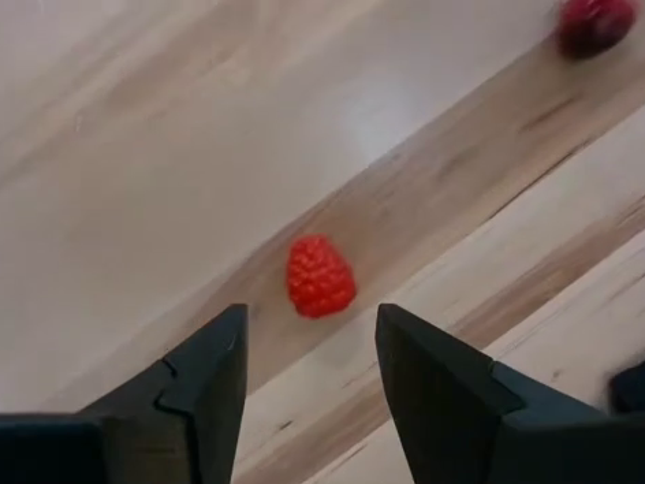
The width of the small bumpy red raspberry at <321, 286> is 2.1cm.
